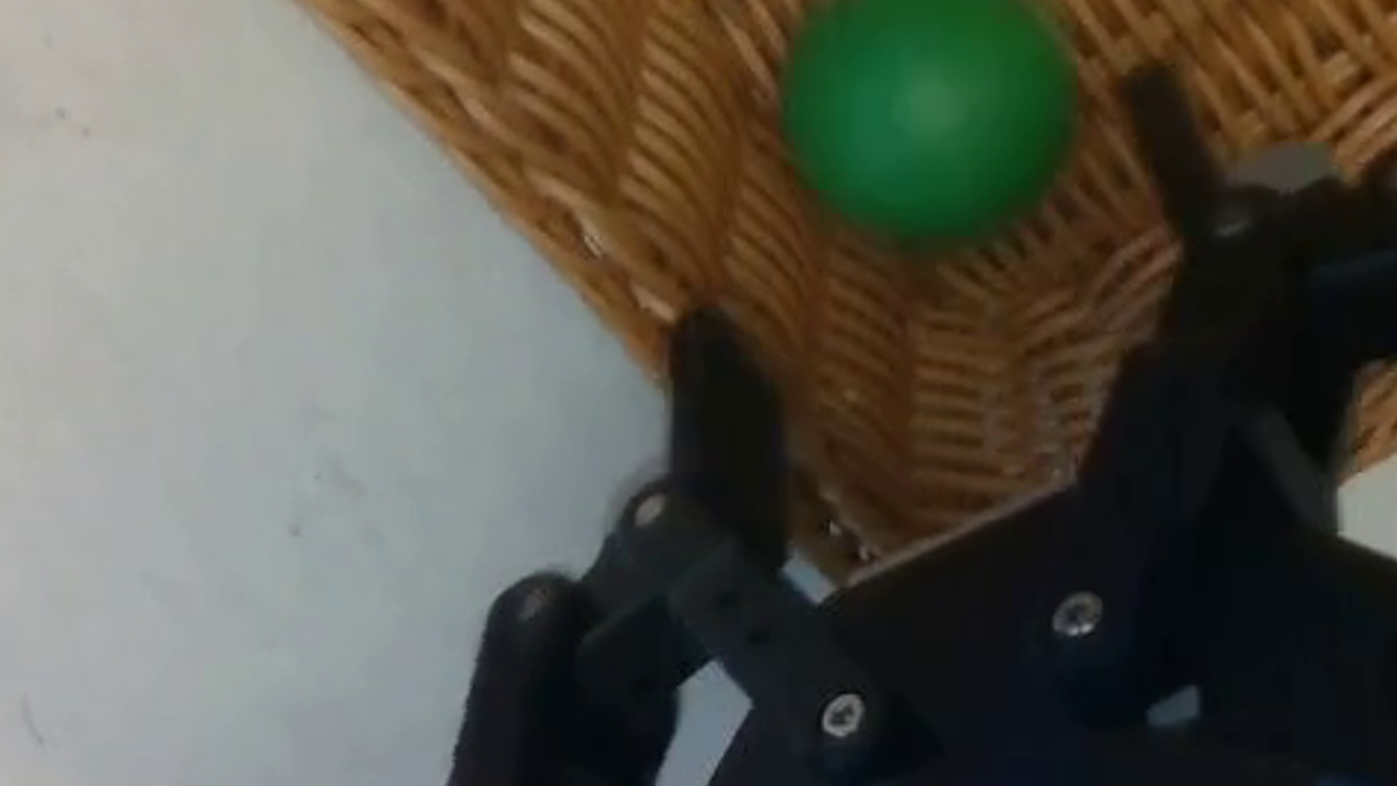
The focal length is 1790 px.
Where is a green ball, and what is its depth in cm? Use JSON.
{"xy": [931, 90], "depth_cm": 26.9}
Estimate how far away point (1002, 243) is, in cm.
31.2
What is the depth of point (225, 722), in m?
0.396
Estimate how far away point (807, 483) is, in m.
0.280
